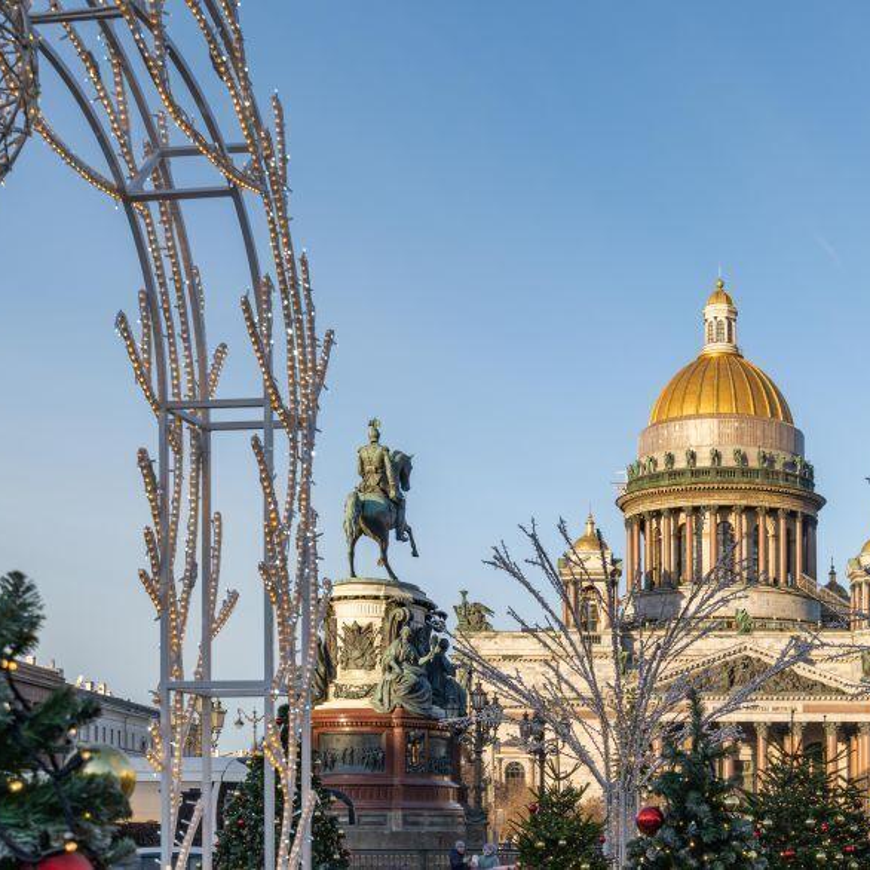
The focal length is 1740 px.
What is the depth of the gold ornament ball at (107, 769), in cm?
606.2
